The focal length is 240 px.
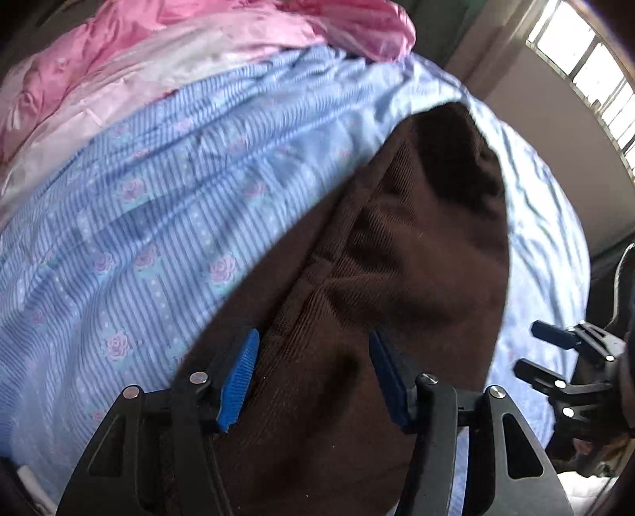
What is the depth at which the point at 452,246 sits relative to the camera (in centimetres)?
18.9

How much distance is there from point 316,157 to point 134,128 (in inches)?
8.17

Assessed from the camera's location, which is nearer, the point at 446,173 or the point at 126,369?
the point at 126,369

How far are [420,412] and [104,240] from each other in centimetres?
23.3

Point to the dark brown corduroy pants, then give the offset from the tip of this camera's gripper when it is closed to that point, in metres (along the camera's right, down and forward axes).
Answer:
[377,278], offset (0.040, -0.030, 0.020)

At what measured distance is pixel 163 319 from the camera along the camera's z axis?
0.146 m

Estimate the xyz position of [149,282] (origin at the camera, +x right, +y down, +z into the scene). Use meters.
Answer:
(-0.121, 0.009, 0.150)

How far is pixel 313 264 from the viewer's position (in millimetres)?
158

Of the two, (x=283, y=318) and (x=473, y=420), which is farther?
(x=283, y=318)

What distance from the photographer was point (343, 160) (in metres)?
0.227

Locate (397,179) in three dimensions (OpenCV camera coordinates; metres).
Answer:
(0.071, -0.078, 0.192)

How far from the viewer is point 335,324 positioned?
0.456 feet

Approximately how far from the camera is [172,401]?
60 millimetres

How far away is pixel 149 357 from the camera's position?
5.28 inches

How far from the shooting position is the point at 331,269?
0.511ft

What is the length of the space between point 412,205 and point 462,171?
0.091 metres

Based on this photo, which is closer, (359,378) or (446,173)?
(359,378)

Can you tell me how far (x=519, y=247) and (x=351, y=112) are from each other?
0.316 m

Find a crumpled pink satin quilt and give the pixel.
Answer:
(159, 52)
